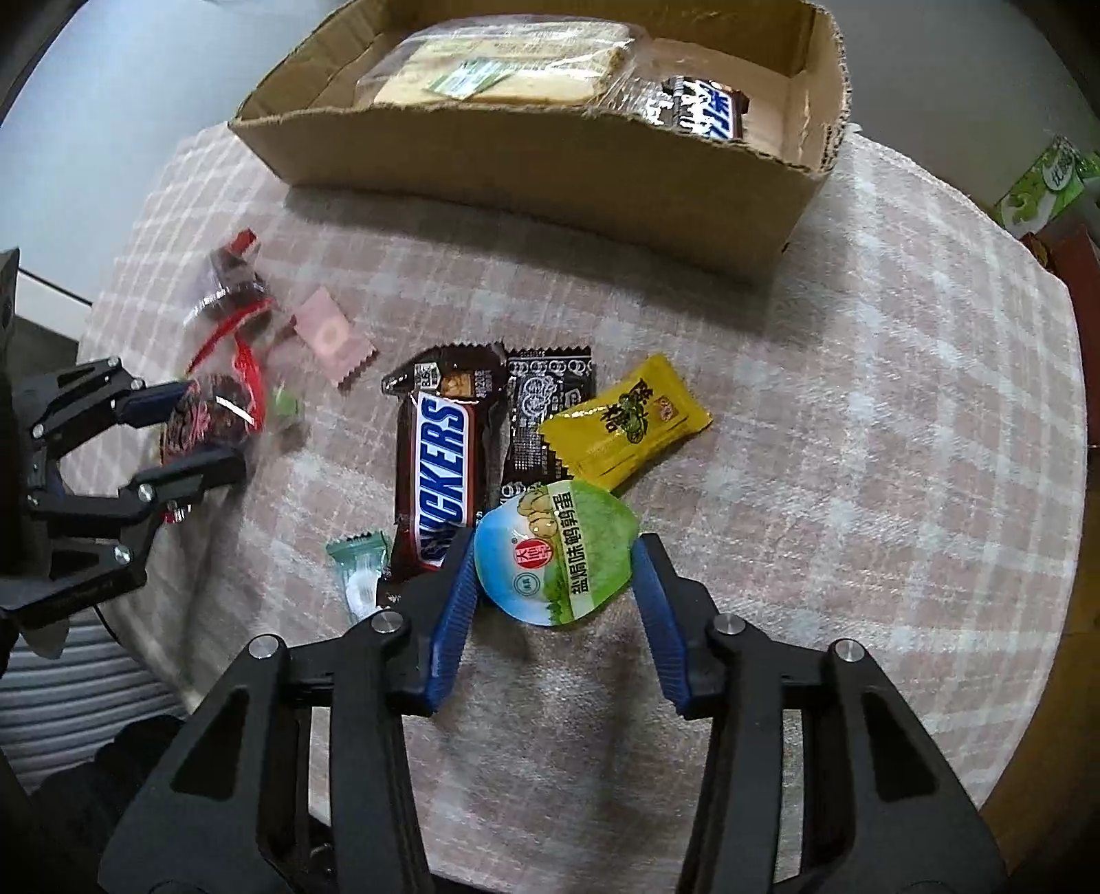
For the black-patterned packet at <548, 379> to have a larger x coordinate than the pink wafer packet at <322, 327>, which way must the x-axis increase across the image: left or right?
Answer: right
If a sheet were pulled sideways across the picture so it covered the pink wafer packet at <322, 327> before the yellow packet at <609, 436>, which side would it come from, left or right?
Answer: left
